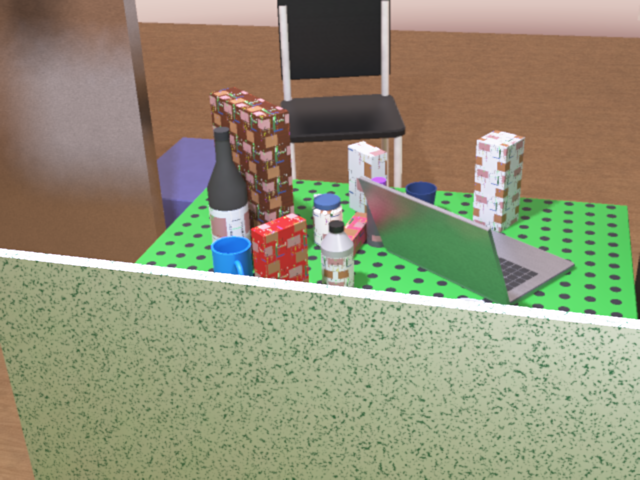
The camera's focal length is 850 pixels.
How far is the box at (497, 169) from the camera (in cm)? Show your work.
Real size ≈ 20.7 cm
Edge pixels: (493, 229), (501, 132)
Apparent size = sqrt((501 - 493)^2 + (229 - 132)^2) = 97 px
Distance from the camera = focal length * real size / apparent size = 850 * 20.7 / 97 = 181.4 cm
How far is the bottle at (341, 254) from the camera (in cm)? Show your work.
Real size ≈ 6.0 cm
Edge pixels: (321, 254), (353, 254)
Apparent size = 353 - 321 = 32 px
Distance from the camera = focal length * real size / apparent size = 850 * 6.0 / 32 = 159.4 cm
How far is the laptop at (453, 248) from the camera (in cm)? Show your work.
Real size ≈ 35.9 cm
Edge pixels: (372, 215), (544, 286)
Apparent size = sqrt((544 - 372)^2 + (286 - 215)^2) = 186 px
Distance from the camera = focal length * real size / apparent size = 850 * 35.9 / 186 = 164.1 cm
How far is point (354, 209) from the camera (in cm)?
194.9
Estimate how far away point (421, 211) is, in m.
1.548
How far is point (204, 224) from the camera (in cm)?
191.4
